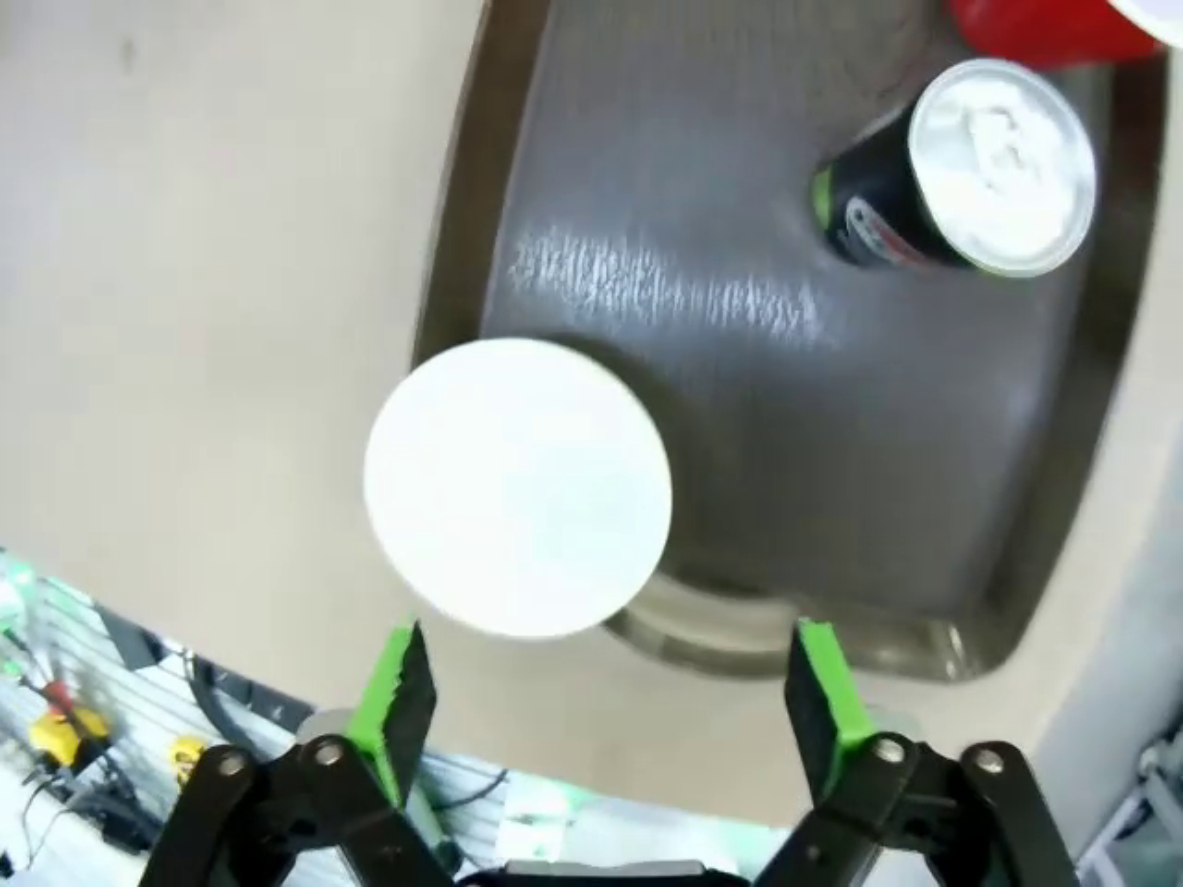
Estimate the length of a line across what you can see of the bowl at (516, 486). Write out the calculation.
Physical size ≈ 11.3 cm
Edges: (363, 488), (671, 488)
Size in the image = 671 - 363 = 308 px
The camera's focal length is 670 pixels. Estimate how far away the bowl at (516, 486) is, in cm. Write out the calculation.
Depth = focal length · physical size / size in the image = 670 · 11.3 / 308 = 24.6 cm
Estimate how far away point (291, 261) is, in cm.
27.9
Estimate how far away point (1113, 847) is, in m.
1.27
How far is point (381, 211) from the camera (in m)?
0.27
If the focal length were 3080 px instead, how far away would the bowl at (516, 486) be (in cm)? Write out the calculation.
Depth = focal length · physical size / size in the image = 3080 · 11.3 / 308 = 113.0 cm
